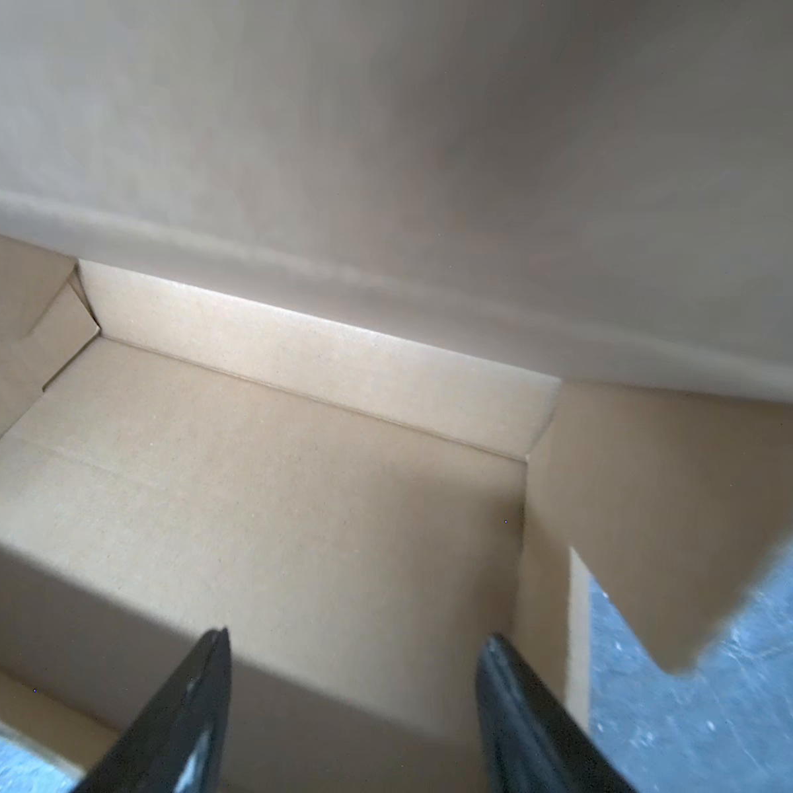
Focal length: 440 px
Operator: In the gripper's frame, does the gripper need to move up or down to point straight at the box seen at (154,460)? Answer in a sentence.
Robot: In the gripper's own frame, the vertical direction toward the box seen at (154,460) is down.
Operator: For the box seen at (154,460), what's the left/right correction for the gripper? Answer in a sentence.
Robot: Compared with the fingertips, the box seen at (154,460) sits off to the side by 10.5 centimeters to the left.
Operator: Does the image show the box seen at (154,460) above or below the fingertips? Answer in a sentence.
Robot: In the image, the box seen at (154,460) is above the fingertips.
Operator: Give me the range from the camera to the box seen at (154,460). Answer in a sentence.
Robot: The camera depth at the box seen at (154,460) is 23.8 centimeters.
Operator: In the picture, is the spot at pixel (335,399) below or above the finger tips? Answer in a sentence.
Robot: The spot at pixel (335,399) appears above the finger tips in the picture.
